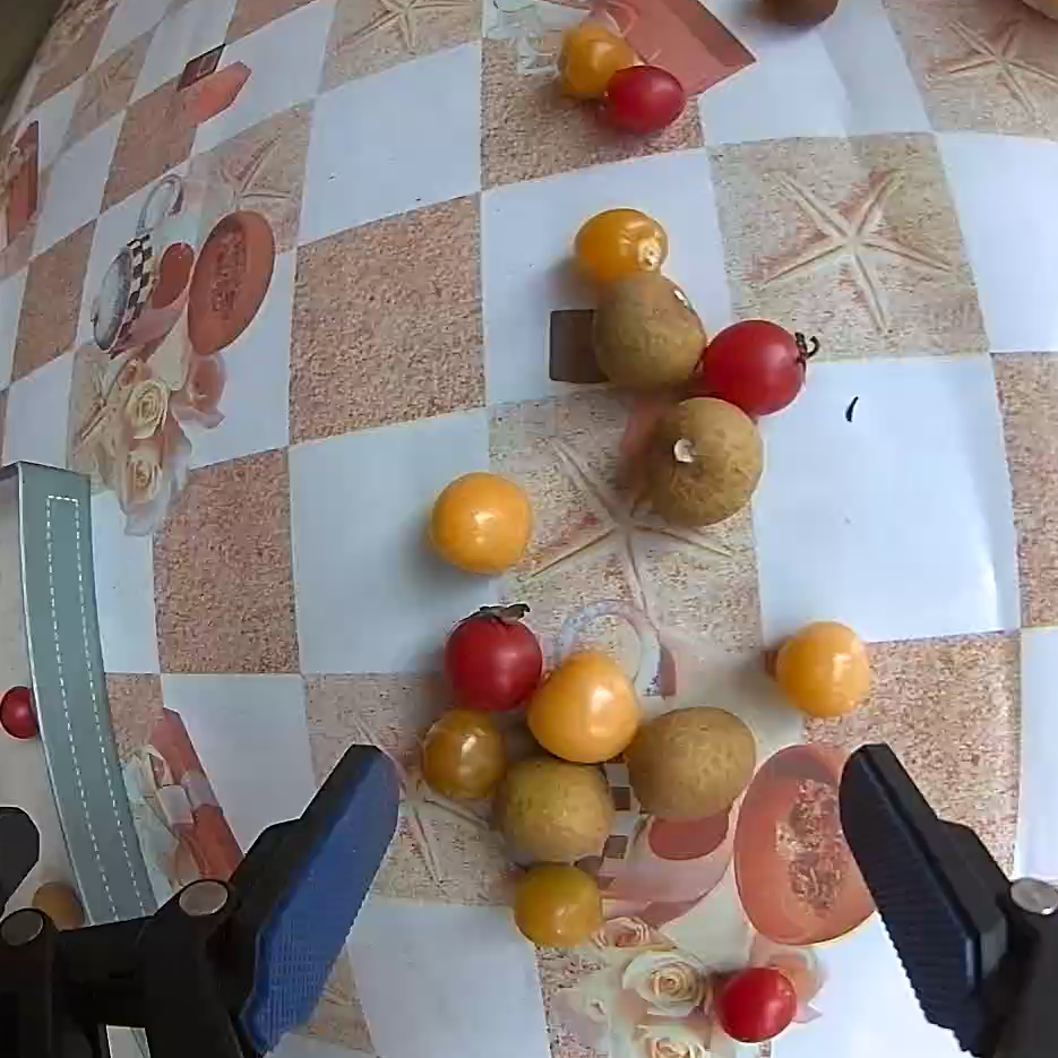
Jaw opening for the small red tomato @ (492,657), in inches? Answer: I'd estimate 0.9 in.
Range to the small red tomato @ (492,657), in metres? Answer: I'd say 0.151 m.
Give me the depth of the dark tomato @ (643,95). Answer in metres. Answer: Approximately 0.148 m.
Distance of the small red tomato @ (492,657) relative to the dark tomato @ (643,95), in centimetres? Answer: ~14.5 cm
